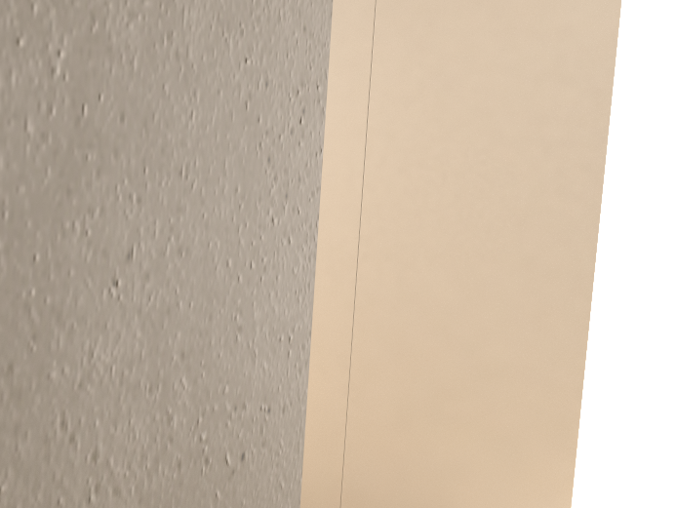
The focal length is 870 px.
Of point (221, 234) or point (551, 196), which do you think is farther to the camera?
point (551, 196)

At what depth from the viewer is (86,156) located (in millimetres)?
309

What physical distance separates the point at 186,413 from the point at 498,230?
256 centimetres

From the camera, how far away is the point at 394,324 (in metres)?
3.06

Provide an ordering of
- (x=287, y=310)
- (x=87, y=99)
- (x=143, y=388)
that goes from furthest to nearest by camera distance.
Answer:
(x=287, y=310) > (x=143, y=388) > (x=87, y=99)

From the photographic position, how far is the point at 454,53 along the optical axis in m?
2.86

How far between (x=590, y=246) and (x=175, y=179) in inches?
101

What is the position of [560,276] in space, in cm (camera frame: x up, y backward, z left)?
(-7, -282, -71)

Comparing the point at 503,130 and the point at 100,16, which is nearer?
the point at 100,16

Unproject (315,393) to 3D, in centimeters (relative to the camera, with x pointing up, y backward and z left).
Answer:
(-51, -322, 9)

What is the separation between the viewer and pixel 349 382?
124 inches

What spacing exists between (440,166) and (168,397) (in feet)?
8.55

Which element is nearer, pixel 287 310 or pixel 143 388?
pixel 143 388

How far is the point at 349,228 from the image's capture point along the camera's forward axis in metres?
3.09

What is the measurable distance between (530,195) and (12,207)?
2654 mm

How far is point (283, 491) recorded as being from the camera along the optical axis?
510 millimetres

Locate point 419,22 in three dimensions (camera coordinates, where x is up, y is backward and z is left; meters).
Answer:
(0.78, -2.90, -0.27)

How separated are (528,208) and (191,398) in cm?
254

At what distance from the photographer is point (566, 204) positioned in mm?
2785

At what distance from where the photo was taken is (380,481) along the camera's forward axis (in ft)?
10.4

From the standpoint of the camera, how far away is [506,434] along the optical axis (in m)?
2.95

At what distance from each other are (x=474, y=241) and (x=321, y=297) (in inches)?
23.9

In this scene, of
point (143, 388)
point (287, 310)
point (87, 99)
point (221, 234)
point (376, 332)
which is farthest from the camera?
point (376, 332)
